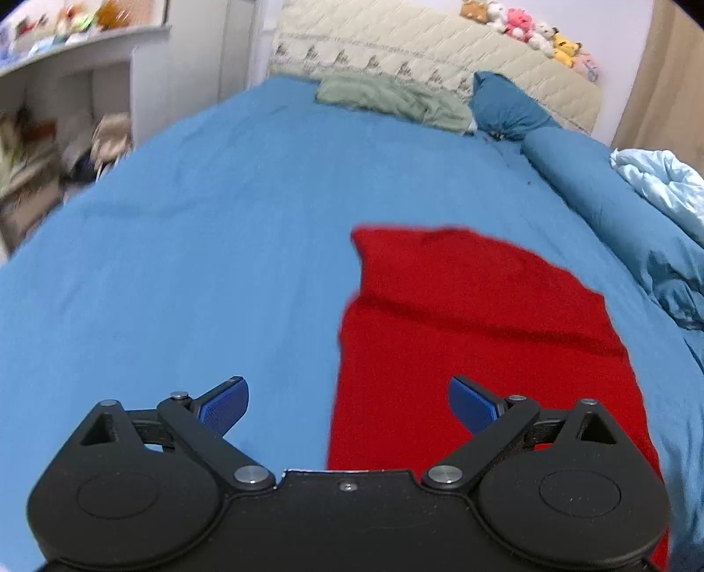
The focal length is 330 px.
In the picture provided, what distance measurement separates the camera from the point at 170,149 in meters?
0.511

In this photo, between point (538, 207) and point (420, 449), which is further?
point (538, 207)

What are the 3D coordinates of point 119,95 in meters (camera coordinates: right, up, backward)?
(-0.647, 0.598, -0.604)

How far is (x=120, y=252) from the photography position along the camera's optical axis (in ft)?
1.036

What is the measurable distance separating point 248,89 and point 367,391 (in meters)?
1.160

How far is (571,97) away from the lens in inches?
45.46

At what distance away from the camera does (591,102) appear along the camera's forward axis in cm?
113.5

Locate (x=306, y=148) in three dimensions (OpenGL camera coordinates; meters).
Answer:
(-0.089, 0.337, -0.634)

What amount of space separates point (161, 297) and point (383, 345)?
22.6 centimetres

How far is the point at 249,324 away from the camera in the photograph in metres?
0.296

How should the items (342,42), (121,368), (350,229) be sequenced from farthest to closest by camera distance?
1. (342,42)
2. (350,229)
3. (121,368)

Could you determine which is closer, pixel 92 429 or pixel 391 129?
pixel 92 429

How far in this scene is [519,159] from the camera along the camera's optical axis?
3.329ft

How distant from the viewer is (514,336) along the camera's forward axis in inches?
13.87

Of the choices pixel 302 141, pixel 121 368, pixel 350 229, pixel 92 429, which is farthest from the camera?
pixel 302 141

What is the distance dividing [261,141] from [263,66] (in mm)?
1080

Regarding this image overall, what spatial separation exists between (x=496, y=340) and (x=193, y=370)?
0.312m

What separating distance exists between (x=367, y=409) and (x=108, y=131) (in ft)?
3.255

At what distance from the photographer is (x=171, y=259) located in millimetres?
330

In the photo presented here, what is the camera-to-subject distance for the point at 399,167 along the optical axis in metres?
0.659

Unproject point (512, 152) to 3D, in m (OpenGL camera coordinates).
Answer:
(0.647, 0.610, -1.063)

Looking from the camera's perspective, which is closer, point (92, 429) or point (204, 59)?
point (92, 429)

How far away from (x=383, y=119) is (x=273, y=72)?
28.88 inches
